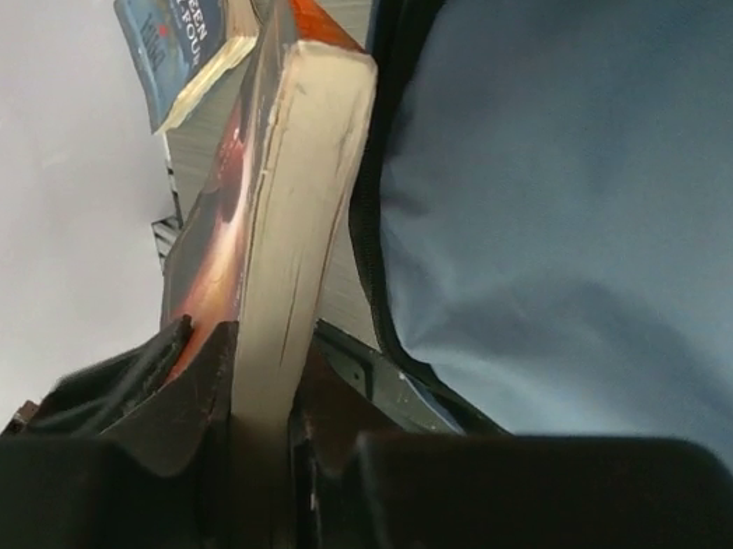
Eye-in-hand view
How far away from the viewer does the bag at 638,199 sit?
24.1 centimetres
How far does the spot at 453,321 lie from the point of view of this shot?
26.3 centimetres
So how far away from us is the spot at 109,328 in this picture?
77.2 centimetres
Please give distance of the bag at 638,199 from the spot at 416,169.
8.2 centimetres
